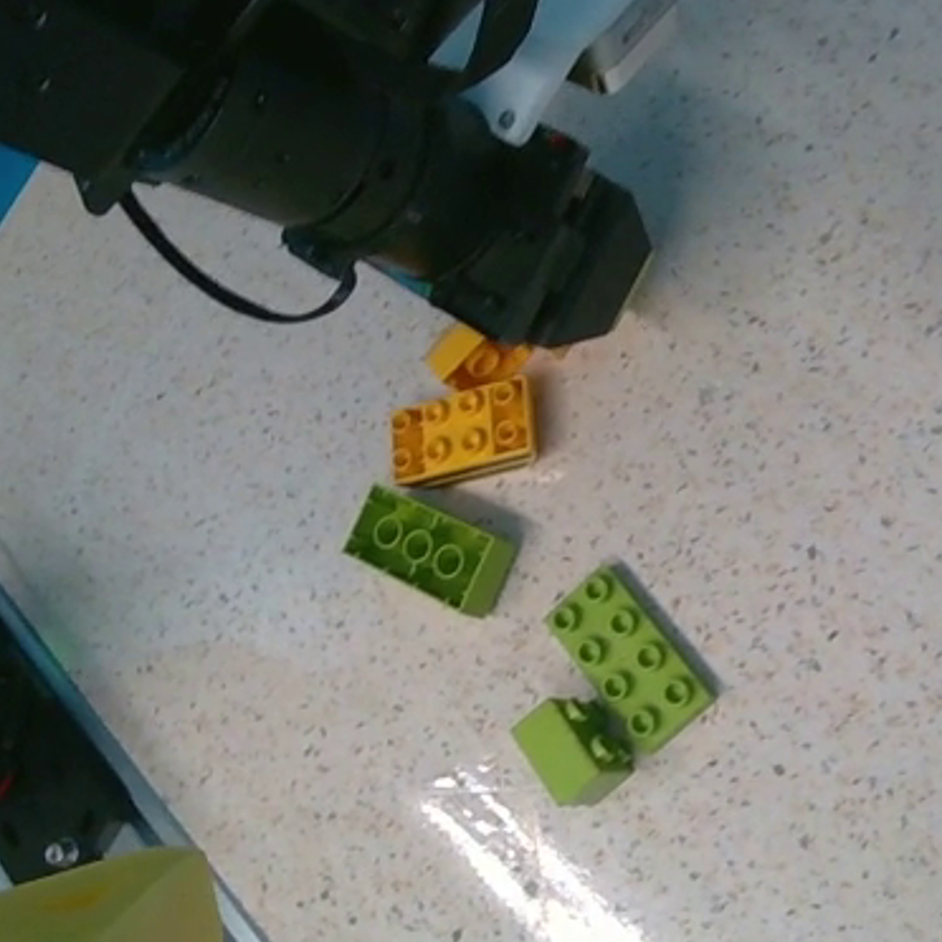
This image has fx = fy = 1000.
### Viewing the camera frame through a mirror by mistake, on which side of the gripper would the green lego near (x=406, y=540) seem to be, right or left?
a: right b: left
a

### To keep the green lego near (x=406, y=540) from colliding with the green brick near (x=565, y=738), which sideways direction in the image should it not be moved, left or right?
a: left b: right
b

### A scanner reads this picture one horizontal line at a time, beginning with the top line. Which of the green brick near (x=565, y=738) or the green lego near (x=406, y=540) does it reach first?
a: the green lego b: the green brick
a

